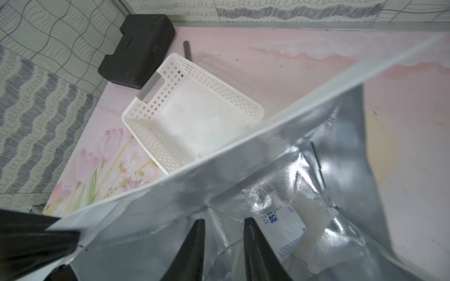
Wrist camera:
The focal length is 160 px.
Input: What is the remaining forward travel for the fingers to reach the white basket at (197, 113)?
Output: Approximately 34.8 cm.
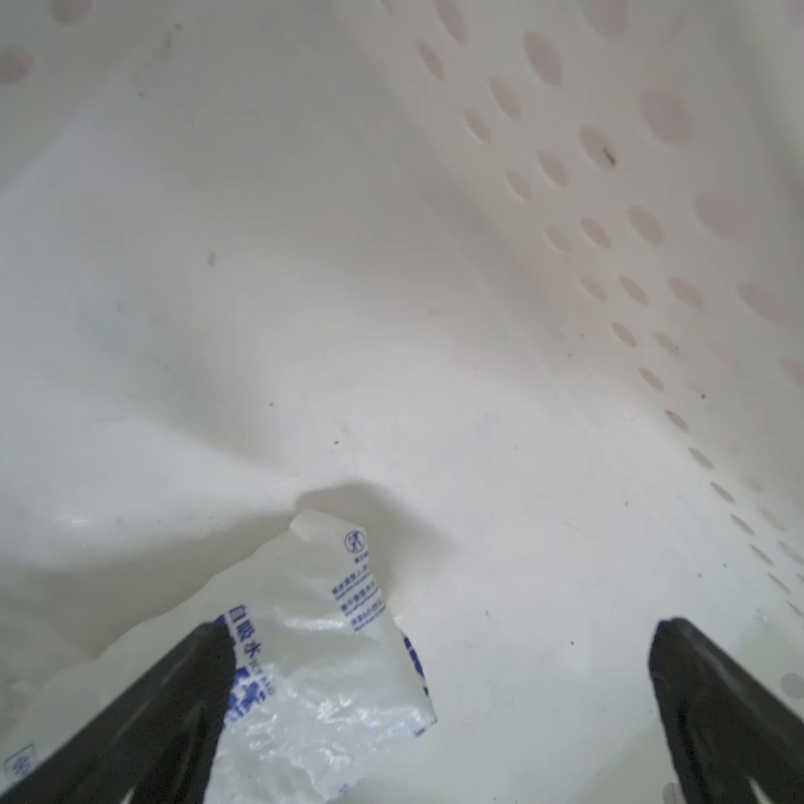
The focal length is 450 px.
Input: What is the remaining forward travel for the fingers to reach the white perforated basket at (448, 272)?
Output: Approximately 6.0 cm.
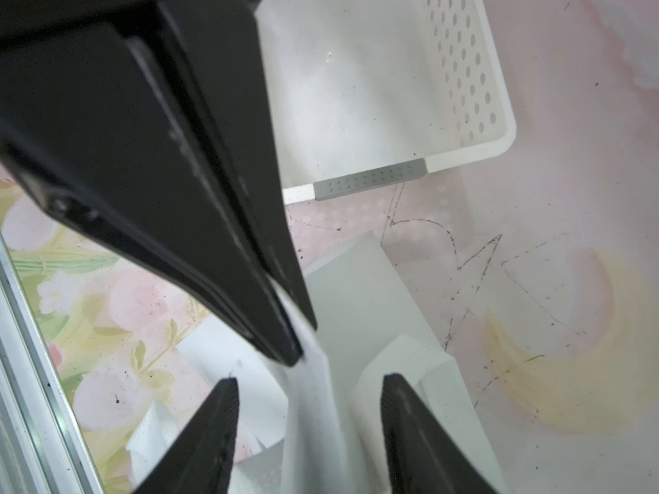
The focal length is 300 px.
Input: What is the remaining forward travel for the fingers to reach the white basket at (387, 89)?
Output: Approximately 26.3 cm.
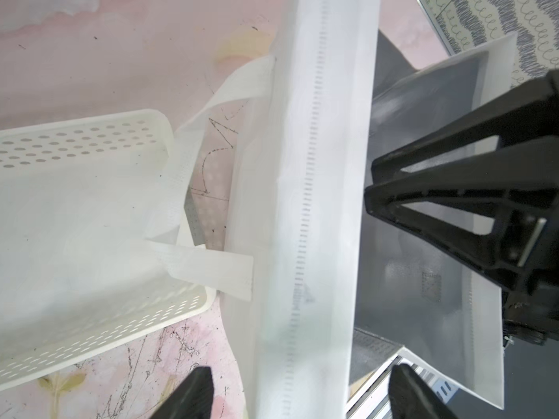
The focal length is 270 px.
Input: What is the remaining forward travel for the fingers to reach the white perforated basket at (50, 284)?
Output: Approximately 19.2 cm.
